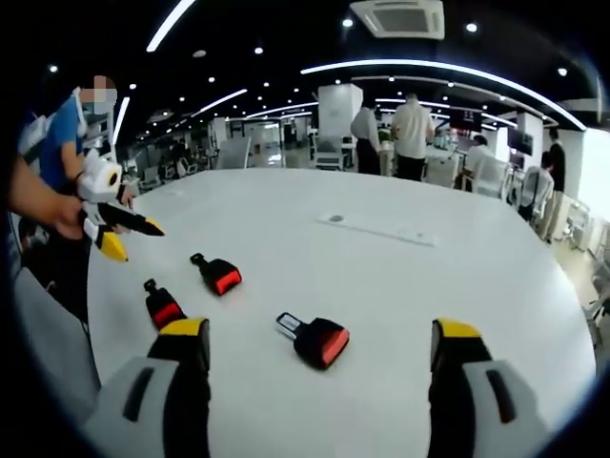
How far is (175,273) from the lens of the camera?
1.069ft

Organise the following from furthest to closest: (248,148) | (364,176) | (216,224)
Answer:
(248,148) > (364,176) > (216,224)

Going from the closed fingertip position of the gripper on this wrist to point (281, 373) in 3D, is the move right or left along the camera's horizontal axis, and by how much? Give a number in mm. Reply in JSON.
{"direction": "left", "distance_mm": 37}

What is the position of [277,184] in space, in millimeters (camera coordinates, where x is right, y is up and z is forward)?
(-155, 215, 870)

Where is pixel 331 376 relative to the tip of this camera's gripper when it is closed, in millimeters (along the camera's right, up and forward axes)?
(15, -89, 45)

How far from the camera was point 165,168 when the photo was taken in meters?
4.530

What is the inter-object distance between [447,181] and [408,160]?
73.0cm

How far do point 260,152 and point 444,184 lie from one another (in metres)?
5.132

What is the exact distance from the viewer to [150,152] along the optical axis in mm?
4155

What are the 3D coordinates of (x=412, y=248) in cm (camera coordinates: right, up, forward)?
(20.4, -3.2, 37.5)

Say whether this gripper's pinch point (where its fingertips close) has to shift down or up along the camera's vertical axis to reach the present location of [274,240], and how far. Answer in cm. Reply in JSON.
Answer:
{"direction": "up", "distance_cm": 4.5}

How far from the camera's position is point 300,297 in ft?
0.921

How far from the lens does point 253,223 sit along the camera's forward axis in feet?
1.680

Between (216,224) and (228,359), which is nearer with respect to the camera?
(228,359)

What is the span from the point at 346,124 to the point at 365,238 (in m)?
4.765

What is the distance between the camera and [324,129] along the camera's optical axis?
4.660m

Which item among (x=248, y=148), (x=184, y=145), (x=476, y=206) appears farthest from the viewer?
(x=184, y=145)

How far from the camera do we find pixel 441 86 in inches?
124.28

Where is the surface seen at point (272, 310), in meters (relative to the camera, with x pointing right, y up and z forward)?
(-0.056, -0.107, 0.257)

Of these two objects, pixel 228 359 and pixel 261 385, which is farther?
pixel 228 359

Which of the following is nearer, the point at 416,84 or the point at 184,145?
the point at 416,84

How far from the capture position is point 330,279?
31.2cm

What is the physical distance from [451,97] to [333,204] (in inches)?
232.12

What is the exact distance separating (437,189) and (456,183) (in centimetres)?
220.0

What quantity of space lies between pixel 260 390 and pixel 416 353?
17.7cm

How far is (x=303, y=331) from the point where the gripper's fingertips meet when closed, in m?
0.087

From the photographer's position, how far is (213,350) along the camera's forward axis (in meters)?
0.193
